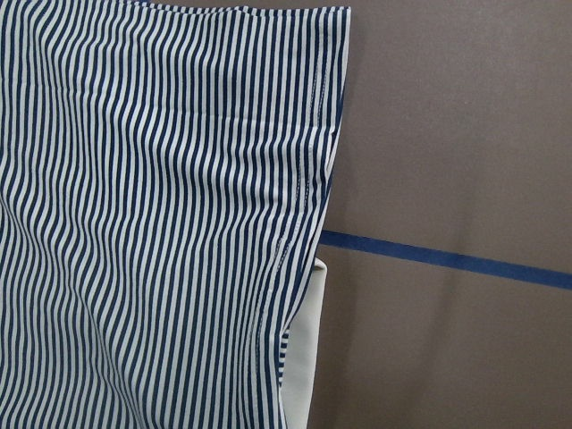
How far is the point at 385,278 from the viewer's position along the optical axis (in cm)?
27.3

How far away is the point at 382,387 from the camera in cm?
27.0

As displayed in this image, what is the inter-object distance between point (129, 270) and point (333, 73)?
7.79 inches

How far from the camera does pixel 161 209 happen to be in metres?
0.295

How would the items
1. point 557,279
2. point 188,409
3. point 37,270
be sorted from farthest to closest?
1. point 37,270
2. point 188,409
3. point 557,279

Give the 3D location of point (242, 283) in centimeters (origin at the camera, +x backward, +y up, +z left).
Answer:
(-28.1, -4.8, 3.0)

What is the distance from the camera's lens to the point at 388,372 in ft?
0.887

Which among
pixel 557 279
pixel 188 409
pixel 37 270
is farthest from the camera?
pixel 37 270

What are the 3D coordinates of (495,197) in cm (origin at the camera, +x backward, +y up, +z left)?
(-26.8, 1.0, -13.5)

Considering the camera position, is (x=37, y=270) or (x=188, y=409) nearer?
(x=188, y=409)

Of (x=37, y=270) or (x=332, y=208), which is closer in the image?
(x=332, y=208)

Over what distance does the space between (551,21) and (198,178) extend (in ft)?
0.841

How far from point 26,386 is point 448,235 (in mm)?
320

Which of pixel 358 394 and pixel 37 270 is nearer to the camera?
pixel 358 394

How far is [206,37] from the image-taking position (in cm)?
29.4

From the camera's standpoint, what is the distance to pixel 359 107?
28.0 cm

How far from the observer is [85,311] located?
29.3 centimetres

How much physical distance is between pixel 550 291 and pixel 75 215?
32.8 centimetres

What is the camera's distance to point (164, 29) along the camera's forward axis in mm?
298

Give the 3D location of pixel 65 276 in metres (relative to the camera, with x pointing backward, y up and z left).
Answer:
(-0.299, -0.046, 0.160)

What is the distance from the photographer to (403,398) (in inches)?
10.57

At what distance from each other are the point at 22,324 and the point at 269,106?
0.241 meters

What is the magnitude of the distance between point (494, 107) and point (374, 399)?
8.14 inches
